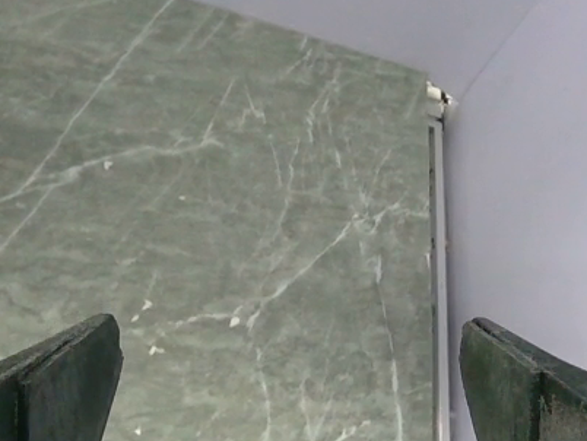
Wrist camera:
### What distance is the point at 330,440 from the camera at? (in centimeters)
48.3 centimeters.

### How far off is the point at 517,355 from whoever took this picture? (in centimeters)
11.0 centimeters.

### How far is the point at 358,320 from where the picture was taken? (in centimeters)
54.8 centimeters.

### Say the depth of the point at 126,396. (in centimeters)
45.8 centimeters.

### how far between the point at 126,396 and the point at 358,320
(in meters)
0.222 meters.

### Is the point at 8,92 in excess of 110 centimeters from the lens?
No.

